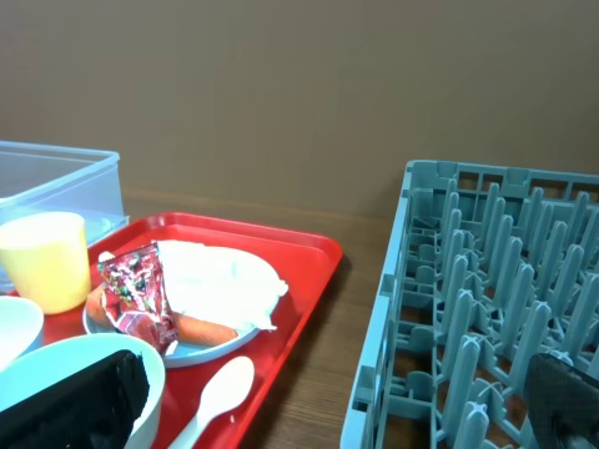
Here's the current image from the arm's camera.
After releasing the cup, which way in the camera image should the wrist move to get to the red shiny wrapper, left or right?
=> right
If the image were flipped left-to-right, on which side of the red shiny wrapper would the cup be, right or left?
=> right
